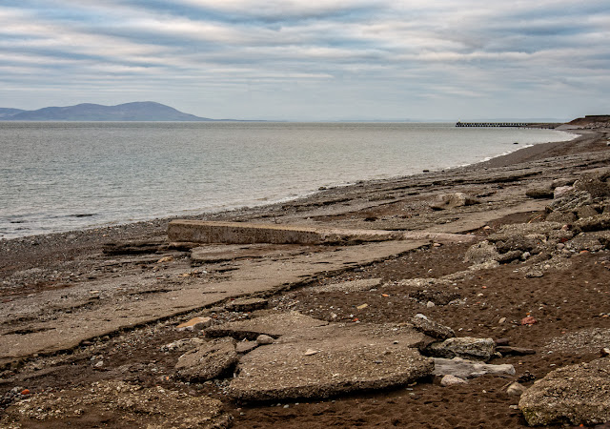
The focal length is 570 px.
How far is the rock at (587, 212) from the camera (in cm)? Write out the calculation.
Opposite edges: (576, 215), (596, 210)
True size ≈ 33.5 cm
Apparent size = √((596 − 576)² + (215 − 210)²) = 21 px
Distance from the camera = focal length × true size / apparent size = 570 × 33.5 / 21 = 909.3 cm
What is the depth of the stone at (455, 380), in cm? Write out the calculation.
Opposite edges: (439, 382), (467, 382)
True size ≈ 20.4 cm
Apparent size = 467 − 439 = 28 px
Distance from the camera = focal length × true size / apparent size = 570 × 20.4 / 28 = 415.3 cm
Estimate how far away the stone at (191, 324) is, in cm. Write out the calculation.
Opposite edges: (176, 326), (211, 322)
True size ≈ 37.8 cm
Apparent size = √((211 − 176)² + (326 − 322)²) = 35 px
Distance from the camera = focal length × true size / apparent size = 570 × 37.8 / 35 = 615.6 cm
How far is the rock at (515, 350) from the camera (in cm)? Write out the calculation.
Opposite edges: (495, 350), (535, 350)
True size ≈ 33.7 cm
Apparent size = 535 − 495 = 40 px
Distance from the camera = focal length × true size / apparent size = 570 × 33.7 / 40 = 480.2 cm
